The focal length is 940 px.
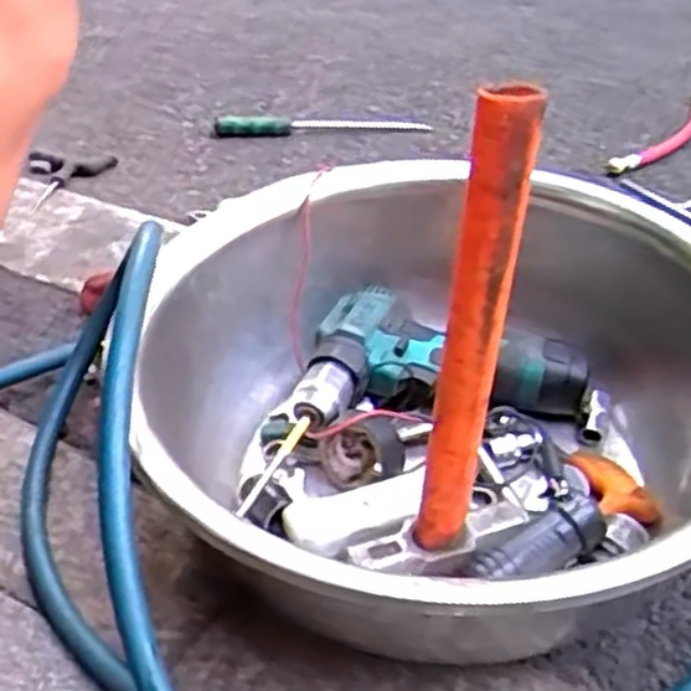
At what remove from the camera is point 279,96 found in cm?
124.0

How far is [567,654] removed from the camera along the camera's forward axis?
563 millimetres

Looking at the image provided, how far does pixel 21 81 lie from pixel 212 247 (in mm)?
318

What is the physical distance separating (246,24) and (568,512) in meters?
1.14

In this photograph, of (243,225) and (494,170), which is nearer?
(494,170)

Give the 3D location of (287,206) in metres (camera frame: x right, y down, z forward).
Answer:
(-0.045, -0.107, 0.721)

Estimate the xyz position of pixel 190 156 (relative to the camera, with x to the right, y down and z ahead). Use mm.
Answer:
(-184, -224, 1112)

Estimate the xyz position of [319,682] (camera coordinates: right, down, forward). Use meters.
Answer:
(-0.015, 0.195, 0.547)

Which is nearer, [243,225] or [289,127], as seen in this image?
[243,225]

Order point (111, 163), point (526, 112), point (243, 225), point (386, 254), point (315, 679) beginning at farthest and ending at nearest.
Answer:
point (111, 163)
point (386, 254)
point (243, 225)
point (315, 679)
point (526, 112)

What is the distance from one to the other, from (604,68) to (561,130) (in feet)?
1.10

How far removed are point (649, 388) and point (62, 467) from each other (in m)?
0.44

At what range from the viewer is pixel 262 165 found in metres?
1.08

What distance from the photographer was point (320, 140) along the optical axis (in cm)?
113.8

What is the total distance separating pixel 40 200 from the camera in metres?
1.00

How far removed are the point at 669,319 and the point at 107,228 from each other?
0.56 meters

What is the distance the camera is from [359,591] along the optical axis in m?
0.43

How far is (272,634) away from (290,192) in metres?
0.33

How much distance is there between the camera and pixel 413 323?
0.73 metres

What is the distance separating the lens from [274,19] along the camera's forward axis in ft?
5.01

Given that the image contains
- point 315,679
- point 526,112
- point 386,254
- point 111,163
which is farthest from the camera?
point 111,163

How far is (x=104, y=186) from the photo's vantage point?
1041 mm
